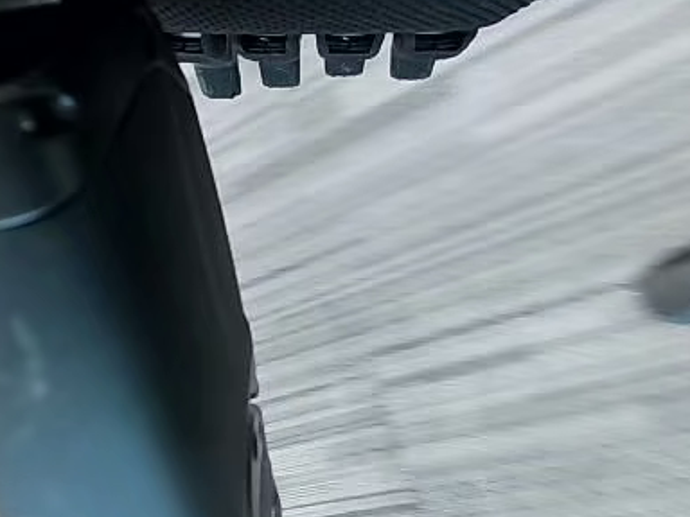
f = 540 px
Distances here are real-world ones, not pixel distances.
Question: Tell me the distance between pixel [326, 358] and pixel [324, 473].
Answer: 14.3 centimeters

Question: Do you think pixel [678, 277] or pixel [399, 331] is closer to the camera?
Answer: pixel [678, 277]

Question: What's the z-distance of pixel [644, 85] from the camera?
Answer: 53.9 centimeters

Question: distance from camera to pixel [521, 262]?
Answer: 59.8 centimeters

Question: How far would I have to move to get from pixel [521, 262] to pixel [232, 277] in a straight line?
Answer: 55.5 centimeters

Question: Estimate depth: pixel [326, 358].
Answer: 71.6 centimeters

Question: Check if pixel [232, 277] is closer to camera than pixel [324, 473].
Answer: yes

